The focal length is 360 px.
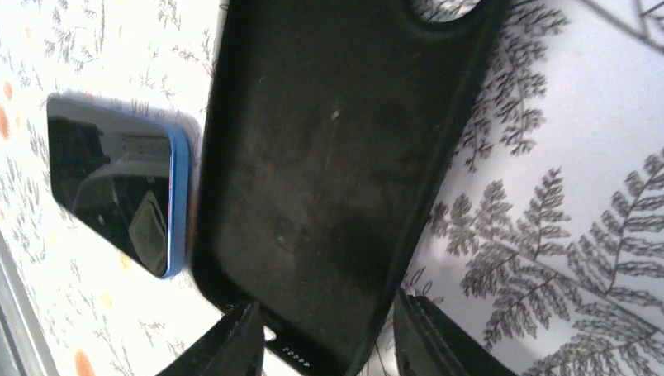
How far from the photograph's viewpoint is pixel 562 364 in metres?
0.08

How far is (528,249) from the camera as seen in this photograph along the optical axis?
8.3cm

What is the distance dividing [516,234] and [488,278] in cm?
1.3

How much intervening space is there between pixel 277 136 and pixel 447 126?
5.5 cm

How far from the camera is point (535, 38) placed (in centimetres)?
7.7

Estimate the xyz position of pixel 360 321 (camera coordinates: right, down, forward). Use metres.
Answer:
(0.009, 0.040, 0.107)

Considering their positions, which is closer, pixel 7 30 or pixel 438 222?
pixel 438 222

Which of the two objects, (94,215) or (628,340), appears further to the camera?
(94,215)

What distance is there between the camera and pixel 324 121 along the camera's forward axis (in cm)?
10.6

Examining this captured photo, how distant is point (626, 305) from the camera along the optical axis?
0.242 ft

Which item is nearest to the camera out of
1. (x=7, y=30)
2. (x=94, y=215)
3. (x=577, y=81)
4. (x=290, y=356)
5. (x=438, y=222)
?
(x=577, y=81)

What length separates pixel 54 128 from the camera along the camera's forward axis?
219 mm

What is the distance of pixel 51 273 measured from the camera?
0.923 ft

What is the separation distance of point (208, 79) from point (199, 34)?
1.8 cm

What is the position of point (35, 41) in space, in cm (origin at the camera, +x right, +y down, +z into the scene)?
(-20.0, -9.9, 23.6)

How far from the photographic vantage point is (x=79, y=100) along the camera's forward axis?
208 millimetres

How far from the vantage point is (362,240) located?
10.3 centimetres

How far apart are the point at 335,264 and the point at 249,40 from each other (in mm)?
78

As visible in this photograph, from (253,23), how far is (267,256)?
0.08 m

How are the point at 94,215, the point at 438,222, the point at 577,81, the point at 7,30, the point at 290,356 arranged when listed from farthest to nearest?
the point at 7,30 → the point at 94,215 → the point at 290,356 → the point at 438,222 → the point at 577,81

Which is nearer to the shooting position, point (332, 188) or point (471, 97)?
point (471, 97)

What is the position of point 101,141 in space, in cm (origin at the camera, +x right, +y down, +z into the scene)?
(-12.0, -2.4, 18.2)

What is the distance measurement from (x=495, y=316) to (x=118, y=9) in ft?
0.67
